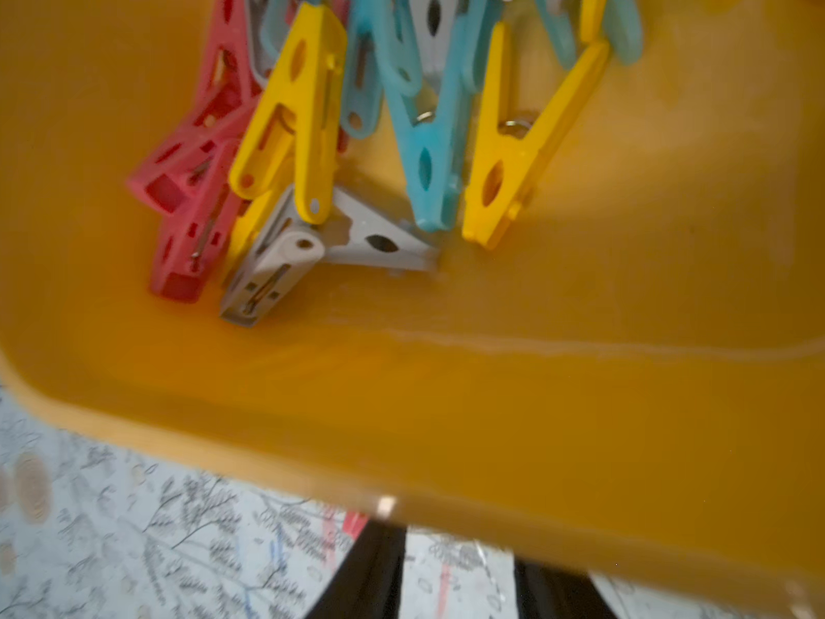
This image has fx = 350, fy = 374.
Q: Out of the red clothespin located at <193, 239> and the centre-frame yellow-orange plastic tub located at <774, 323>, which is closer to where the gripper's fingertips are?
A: centre-frame yellow-orange plastic tub
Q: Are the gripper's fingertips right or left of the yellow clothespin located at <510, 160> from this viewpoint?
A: left
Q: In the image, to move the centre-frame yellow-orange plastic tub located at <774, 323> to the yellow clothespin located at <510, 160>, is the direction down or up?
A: up
